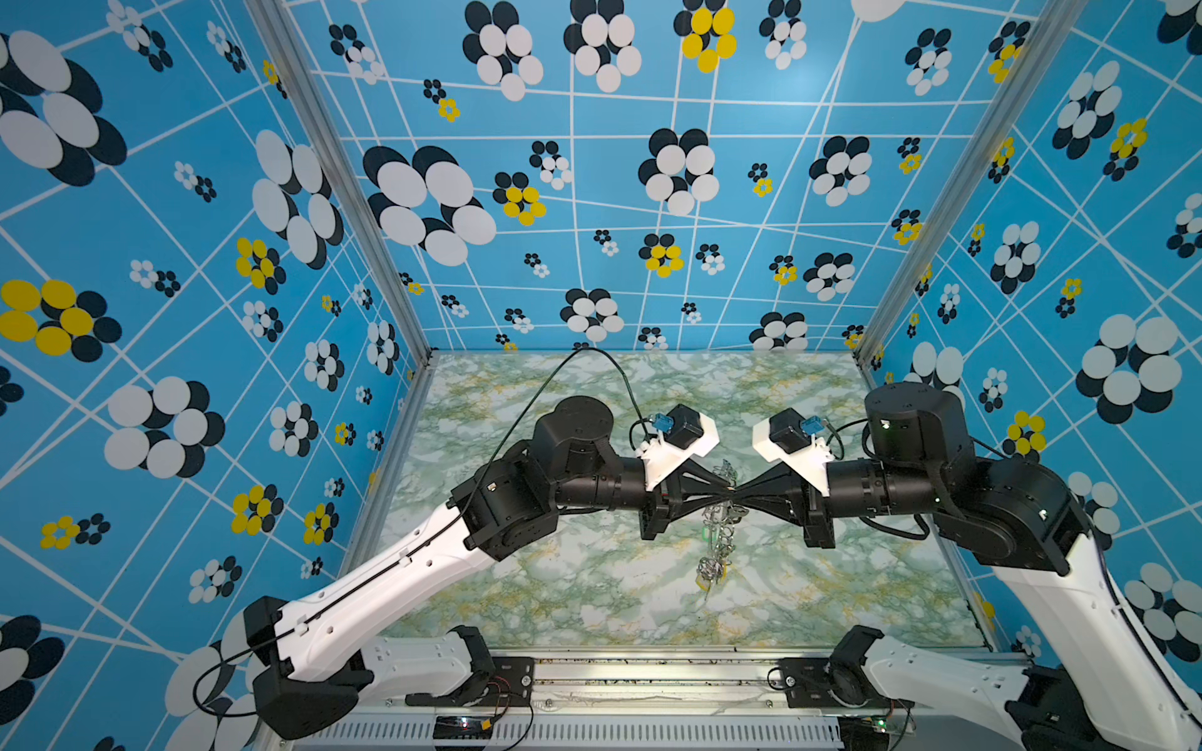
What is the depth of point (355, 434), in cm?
96.7
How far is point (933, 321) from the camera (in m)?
1.007
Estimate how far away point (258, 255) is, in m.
0.703
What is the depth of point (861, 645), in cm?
65.6
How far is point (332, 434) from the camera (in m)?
0.889
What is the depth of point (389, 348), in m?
1.115
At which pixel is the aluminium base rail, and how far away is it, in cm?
(581, 702), 73.4 cm
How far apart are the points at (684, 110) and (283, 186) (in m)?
0.691
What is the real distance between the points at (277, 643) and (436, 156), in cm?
82.3
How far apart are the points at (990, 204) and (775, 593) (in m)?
0.819
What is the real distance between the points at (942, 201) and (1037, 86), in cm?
20.9
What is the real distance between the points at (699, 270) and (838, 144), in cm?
35.5
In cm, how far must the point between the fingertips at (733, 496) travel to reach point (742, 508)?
2.2
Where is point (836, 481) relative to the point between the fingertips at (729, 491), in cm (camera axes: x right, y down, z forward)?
9.0, -2.4, -6.6
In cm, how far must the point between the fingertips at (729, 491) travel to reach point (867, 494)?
13.9
